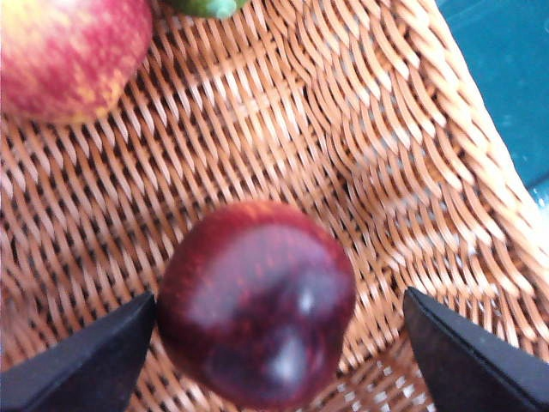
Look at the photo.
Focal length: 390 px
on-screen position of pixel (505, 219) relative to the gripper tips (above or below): Above
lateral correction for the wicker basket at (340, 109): Right
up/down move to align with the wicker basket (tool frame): Up 0.053 meters
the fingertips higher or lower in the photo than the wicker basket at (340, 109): Lower
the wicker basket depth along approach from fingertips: 0.055 meters
